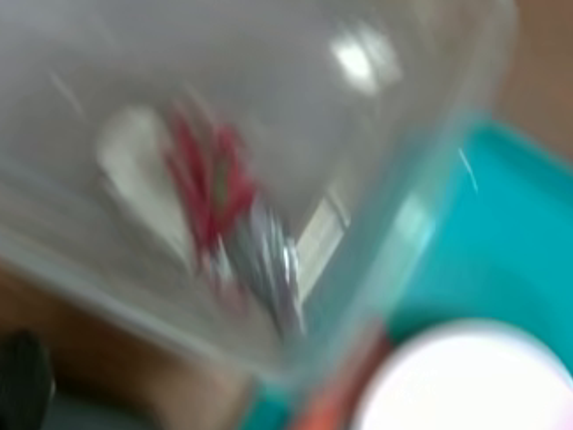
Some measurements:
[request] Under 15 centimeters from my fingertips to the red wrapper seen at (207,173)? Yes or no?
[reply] no
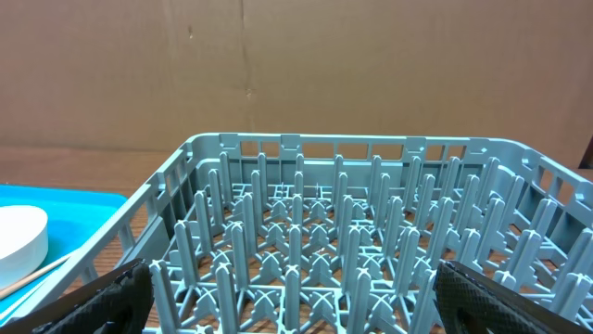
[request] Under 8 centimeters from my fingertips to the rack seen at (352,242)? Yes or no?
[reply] no
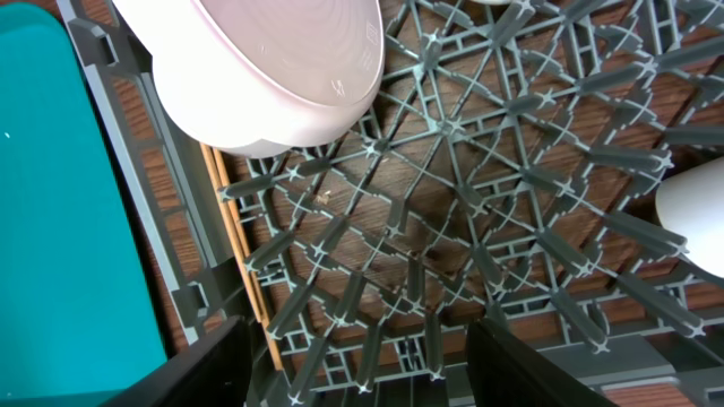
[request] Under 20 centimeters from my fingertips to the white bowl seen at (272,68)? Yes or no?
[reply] yes
